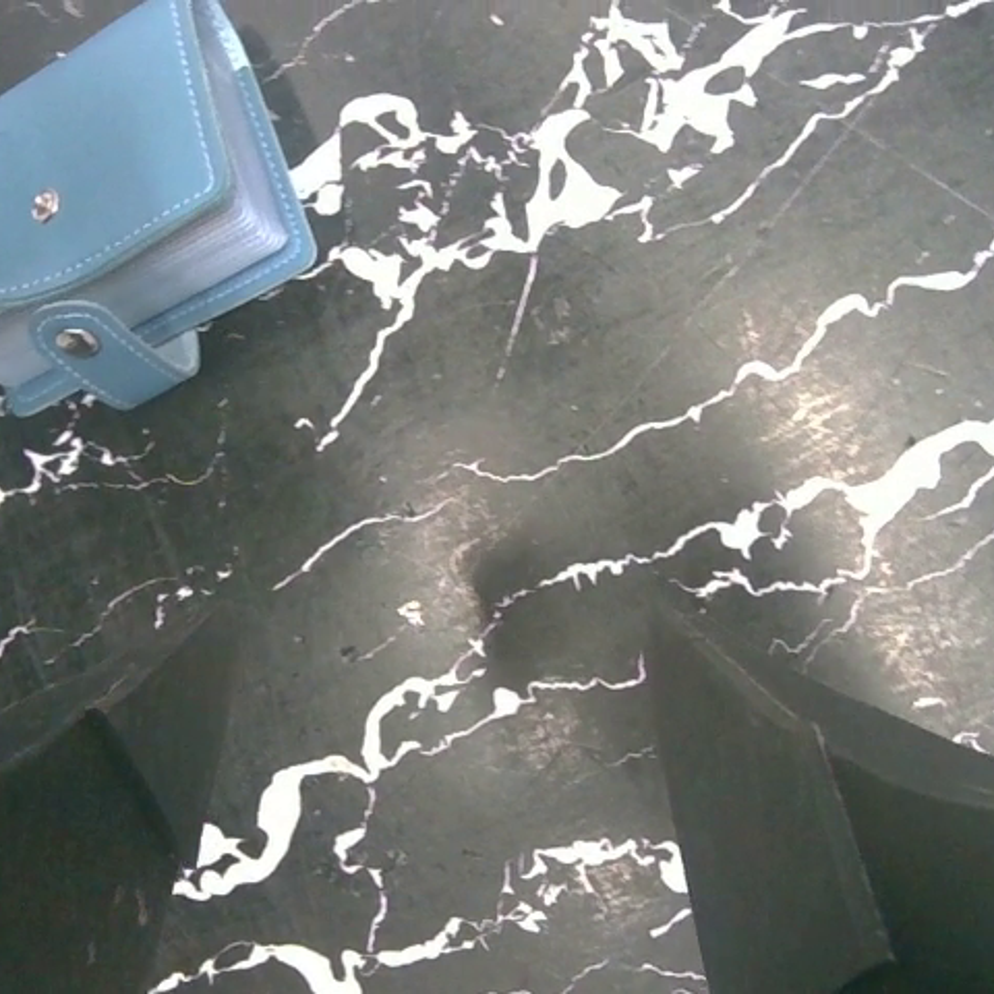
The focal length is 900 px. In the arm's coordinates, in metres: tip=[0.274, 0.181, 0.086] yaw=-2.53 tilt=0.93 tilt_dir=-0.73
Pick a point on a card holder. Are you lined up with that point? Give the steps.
Card holder: pixel (98, 206)
Where the gripper would land if lowered vertically: (525, 590)
Offset right in the picture ≈ -0.094 m
Offset up in the picture ≈ 0.090 m
Picture right, in the arm's axes = (cos(yaw), sin(yaw)) = (cos(-2.53), sin(-2.53)) = (-0.819, -0.574)
Picture up, in the arm's axes = (-sin(yaw), cos(yaw)) = (0.574, -0.819)
Move = offset right · picture right + offset up · picture up = -0.094 · (-0.819, -0.574) + 0.090 · (0.574, -0.819) = (0.129, -0.020) m
Target = tip + move = (0.274, 0.181) + (0.129, -0.020) = (0.403, 0.161) m
Distance to move = √(0.129² + (-0.020)²) = 0.131 m
Lined up (within 0.02 m)? 0.131 ≥ 0.02, so no
